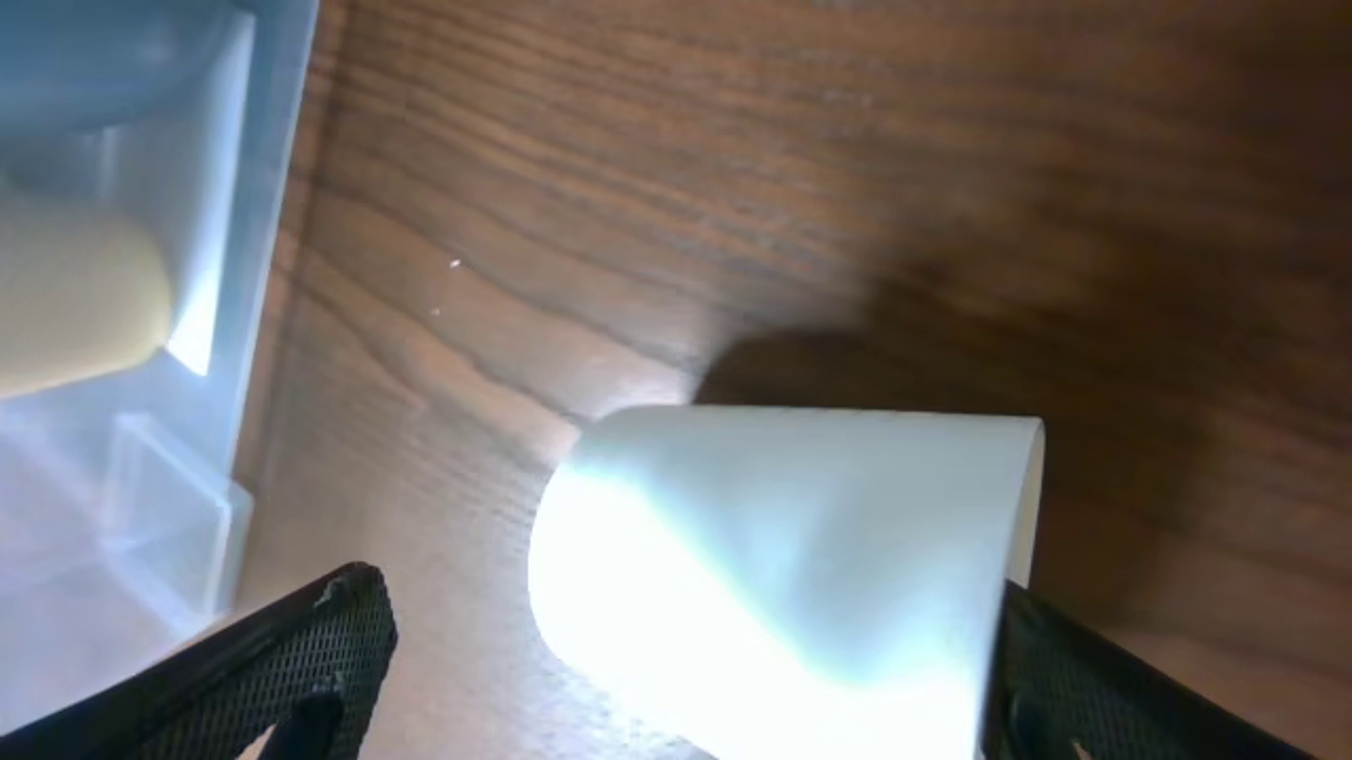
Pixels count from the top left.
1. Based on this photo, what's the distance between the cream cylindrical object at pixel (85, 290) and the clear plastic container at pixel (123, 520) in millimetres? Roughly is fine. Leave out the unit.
122
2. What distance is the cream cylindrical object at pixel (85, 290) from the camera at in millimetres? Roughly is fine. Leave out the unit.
217
